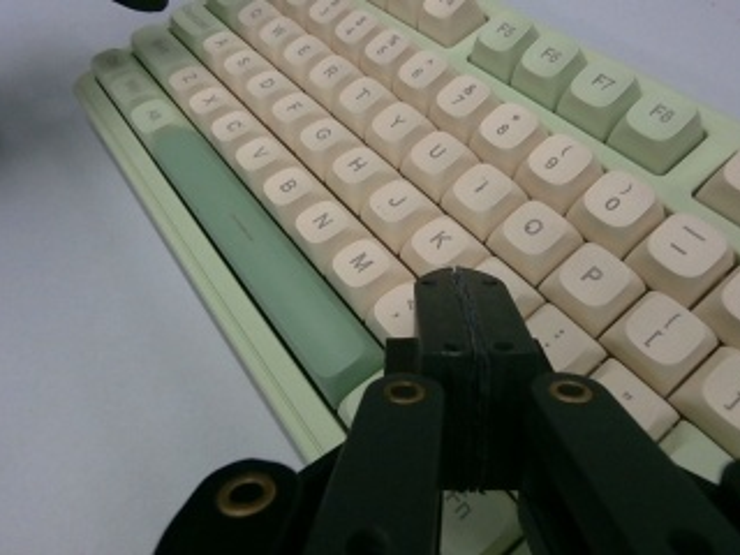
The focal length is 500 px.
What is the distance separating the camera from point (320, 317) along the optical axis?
5.01 inches

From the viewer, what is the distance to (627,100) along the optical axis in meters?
0.130

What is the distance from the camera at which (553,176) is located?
126 millimetres

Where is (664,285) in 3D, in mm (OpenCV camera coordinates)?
(67, 2, 109)

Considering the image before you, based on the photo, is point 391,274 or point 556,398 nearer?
point 556,398

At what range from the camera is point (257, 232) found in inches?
5.70

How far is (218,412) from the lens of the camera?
150 mm

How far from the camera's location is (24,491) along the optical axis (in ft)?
0.495

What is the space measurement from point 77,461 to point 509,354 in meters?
0.139

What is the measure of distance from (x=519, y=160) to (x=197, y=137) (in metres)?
0.110

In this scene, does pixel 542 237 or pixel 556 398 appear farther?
pixel 542 237

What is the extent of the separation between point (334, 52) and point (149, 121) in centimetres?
7.1

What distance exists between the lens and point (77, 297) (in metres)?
0.187

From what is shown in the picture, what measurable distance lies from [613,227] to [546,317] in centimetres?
2.8

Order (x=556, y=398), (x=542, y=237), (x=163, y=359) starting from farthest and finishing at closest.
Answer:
(x=163, y=359), (x=542, y=237), (x=556, y=398)

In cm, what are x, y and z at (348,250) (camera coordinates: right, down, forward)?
(-0.5, -0.7, 13.4)

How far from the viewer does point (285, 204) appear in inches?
5.79

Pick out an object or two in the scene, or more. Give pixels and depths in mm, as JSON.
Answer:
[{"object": "keyboard", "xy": [408, 128], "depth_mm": 150}]
